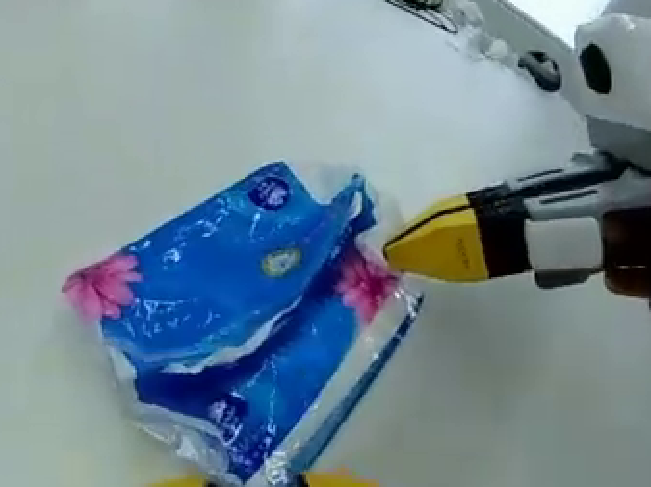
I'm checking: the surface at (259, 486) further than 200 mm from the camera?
No

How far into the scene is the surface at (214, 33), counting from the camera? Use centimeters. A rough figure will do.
34 cm

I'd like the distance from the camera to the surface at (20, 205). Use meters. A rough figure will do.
0.15 m

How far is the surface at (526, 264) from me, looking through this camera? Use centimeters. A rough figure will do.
15 cm

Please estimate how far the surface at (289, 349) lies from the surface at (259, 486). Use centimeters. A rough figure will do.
5 cm

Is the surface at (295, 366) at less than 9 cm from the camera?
No

